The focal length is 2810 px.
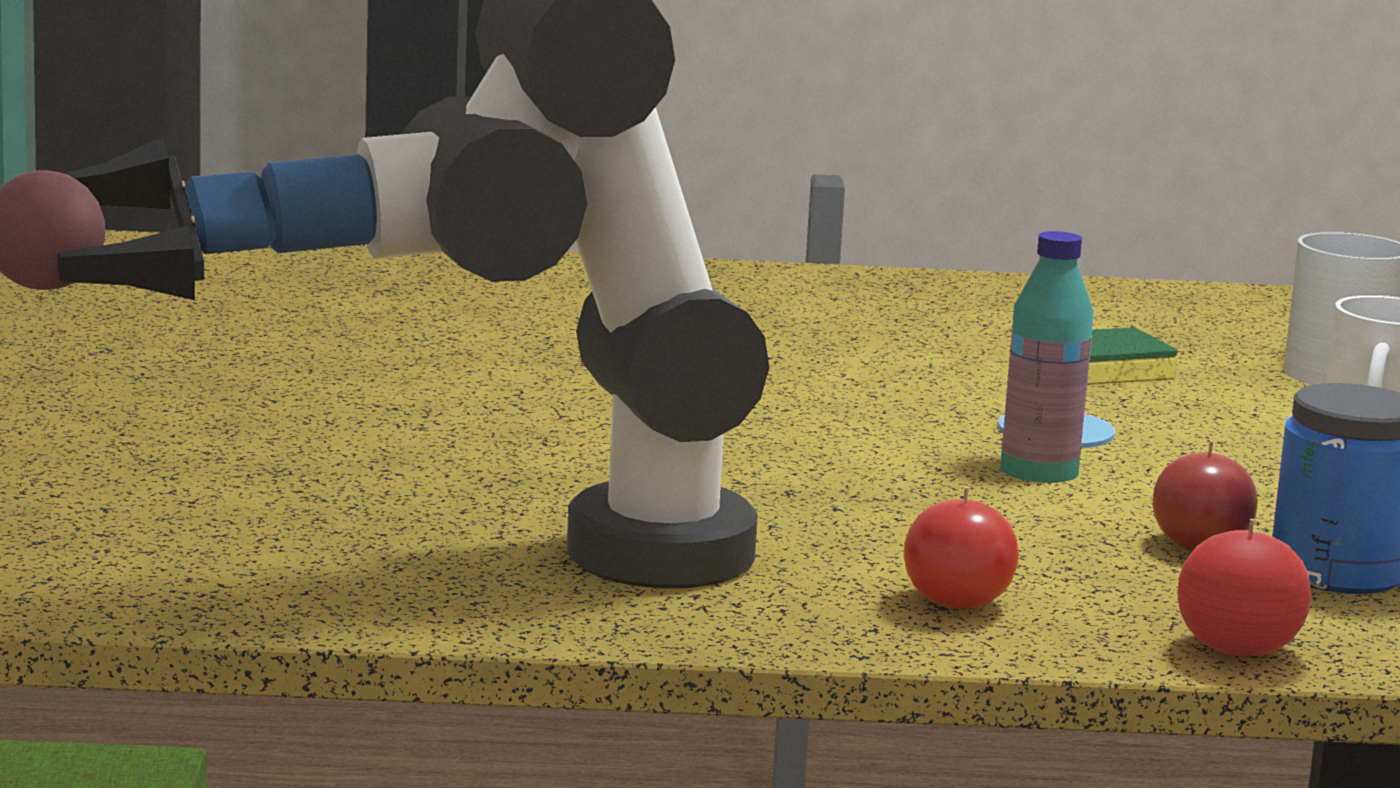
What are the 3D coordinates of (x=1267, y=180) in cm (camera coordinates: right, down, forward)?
(101.9, -38.3, 505.1)

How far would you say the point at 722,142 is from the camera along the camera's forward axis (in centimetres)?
482.6

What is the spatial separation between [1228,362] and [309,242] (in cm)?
94.9

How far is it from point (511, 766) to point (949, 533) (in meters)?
2.021

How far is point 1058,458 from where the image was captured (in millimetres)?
1950

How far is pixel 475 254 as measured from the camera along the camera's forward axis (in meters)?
1.597

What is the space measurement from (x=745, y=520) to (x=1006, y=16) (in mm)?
3250

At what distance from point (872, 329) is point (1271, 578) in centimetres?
75.0

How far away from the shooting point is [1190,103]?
4.978 meters

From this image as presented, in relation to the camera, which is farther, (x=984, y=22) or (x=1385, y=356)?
(x=984, y=22)

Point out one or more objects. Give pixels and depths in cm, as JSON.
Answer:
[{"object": "bottle", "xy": [1048, 366], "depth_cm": 193.0}, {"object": "ball", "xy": [45, 226], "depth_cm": 153.6}]

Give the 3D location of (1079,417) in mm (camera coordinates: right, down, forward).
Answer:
(263, 16, 1952)

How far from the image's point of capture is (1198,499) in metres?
1.799

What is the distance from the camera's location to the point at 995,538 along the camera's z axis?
1679mm

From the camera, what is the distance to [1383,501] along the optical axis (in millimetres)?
1745

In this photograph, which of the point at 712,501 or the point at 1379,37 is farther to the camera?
the point at 1379,37

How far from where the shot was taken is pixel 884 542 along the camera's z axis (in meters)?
1.816
